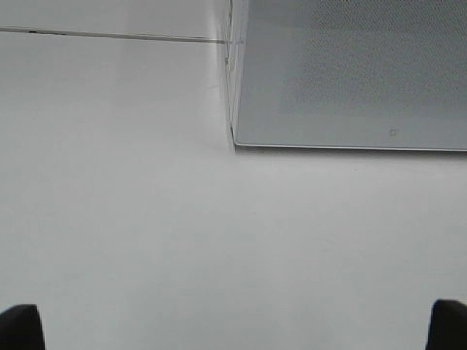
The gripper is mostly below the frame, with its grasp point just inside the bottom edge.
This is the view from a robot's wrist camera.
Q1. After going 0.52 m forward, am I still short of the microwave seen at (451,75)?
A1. No

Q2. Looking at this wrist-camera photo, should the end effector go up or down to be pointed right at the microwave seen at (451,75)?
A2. Up

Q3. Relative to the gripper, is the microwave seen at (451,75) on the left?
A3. No

